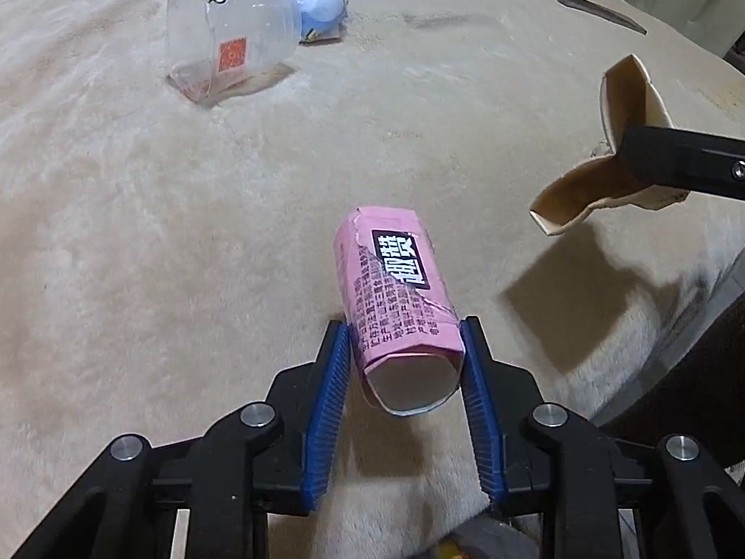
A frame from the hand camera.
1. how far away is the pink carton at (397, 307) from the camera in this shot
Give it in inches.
From the viewpoint of this photo, the pink carton at (397, 307) is 4.4 in away.
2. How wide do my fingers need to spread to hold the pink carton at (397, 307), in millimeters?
The real-world width of the pink carton at (397, 307) is close to 27 mm.
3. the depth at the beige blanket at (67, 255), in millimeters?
The beige blanket at (67, 255) has a depth from the camera of 148 mm.
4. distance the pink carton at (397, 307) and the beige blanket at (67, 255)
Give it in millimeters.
The 3D distance between the pink carton at (397, 307) and the beige blanket at (67, 255) comes to 147 mm.
